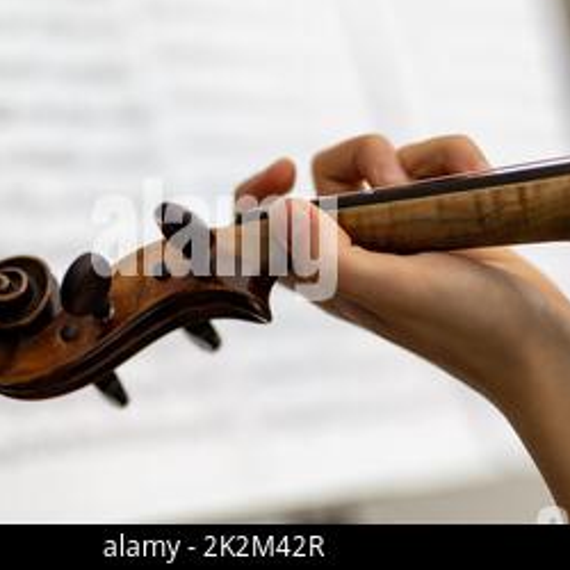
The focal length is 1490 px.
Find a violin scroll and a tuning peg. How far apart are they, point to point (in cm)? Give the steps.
Violin scroll: at (92, 318), depth ≈ 51.1 cm
Tuning peg: at (87, 288), depth ≈ 49.7 cm
Difference across the image ≈ 1.0 cm
Depth difference = 51.1 − 49.7 = 1.4 cm
Distance = √(difference across the image² + depth difference²) = √(1.0² + 1.4²) = 1.7 cm
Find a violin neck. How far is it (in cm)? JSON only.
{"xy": [498, 208], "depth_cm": 48.1}
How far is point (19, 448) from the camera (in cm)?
66.9
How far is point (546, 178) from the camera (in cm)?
47.7
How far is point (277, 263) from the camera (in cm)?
49.8
